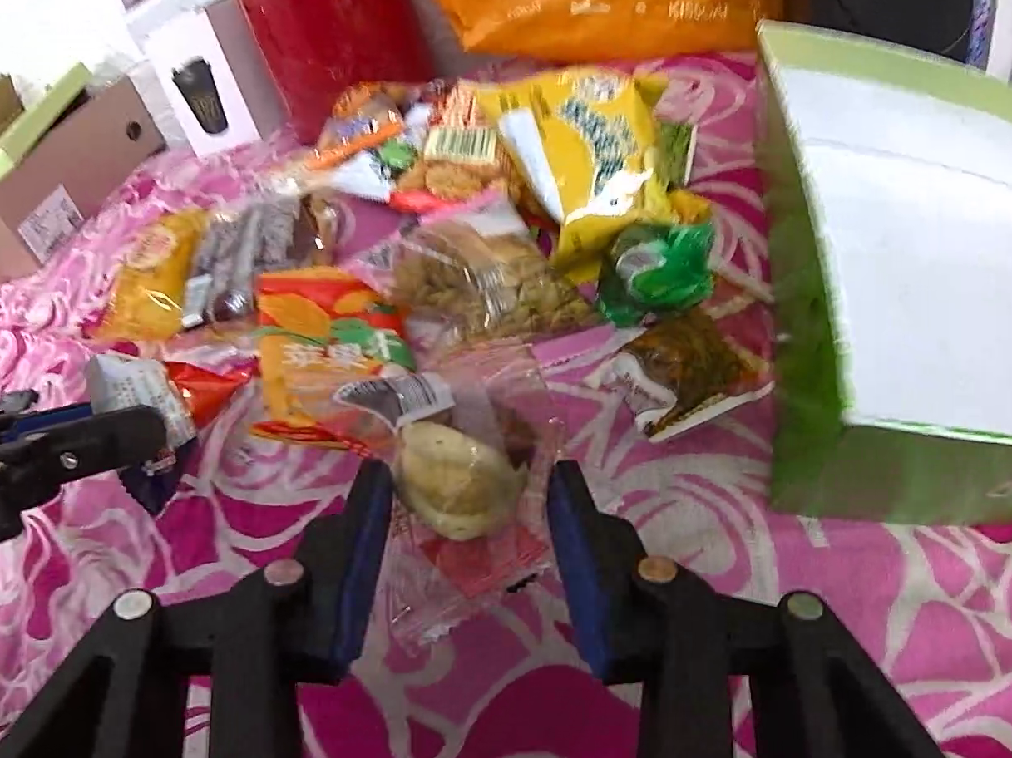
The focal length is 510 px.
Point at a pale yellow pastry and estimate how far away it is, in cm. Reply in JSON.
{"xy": [461, 479], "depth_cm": 10.6}
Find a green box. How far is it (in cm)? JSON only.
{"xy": [806, 322], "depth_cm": 12.3}
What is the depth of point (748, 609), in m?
0.066
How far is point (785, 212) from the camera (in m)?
0.158
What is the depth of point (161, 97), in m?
0.518
